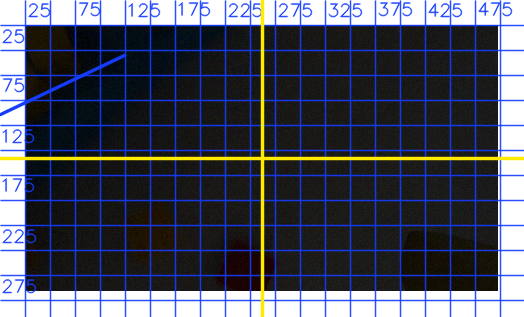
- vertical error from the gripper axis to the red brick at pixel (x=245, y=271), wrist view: 13.0 cm down
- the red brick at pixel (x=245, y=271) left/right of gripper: right
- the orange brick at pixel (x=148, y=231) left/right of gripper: left
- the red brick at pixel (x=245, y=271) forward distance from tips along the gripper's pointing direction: 10.8 cm
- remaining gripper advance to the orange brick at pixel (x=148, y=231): 12.6 cm
